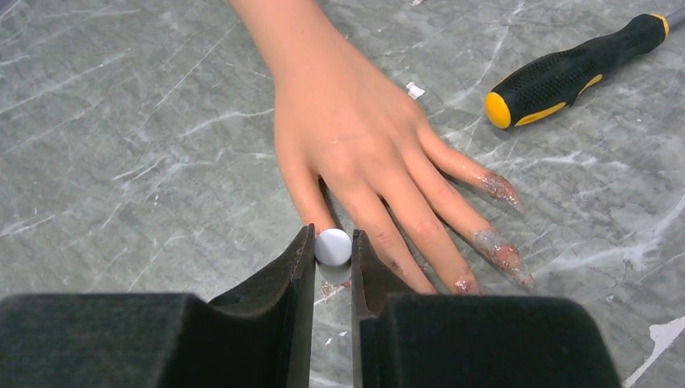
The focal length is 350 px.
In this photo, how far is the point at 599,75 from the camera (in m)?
0.18

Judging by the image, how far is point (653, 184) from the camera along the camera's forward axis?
0.596ft

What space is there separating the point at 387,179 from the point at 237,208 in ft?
0.33

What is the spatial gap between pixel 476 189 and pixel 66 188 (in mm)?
277

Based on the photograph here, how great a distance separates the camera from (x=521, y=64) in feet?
0.69

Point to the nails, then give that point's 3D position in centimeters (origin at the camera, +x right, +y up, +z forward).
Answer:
(501, 187), at (7.8, 0.2, 17.8)

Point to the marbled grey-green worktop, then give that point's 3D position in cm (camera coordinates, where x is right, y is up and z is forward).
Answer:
(121, 162), at (-16.0, 2.1, 24.6)

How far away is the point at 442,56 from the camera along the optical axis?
0.22 meters

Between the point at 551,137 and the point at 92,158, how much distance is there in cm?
30.5

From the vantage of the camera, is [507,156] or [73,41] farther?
[73,41]

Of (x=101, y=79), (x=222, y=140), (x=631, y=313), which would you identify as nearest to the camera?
(x=631, y=313)

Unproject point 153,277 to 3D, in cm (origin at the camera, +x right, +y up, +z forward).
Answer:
(-12.3, -5.4, 21.9)

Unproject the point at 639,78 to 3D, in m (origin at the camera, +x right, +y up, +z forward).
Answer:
(0.165, 0.065, 0.197)

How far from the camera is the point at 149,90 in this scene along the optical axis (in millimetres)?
257

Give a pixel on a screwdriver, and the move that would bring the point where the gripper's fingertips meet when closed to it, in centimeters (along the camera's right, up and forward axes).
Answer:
(565, 73), offset (11.6, 7.9, 2.7)

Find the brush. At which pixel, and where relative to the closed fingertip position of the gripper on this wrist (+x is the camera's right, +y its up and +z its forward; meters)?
(333, 246), offset (0.000, -0.002, -0.014)

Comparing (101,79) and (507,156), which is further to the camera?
(101,79)

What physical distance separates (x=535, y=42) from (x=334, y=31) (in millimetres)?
123

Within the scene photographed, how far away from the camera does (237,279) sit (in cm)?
20.9

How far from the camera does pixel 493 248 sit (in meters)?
0.17

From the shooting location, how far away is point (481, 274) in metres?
0.18
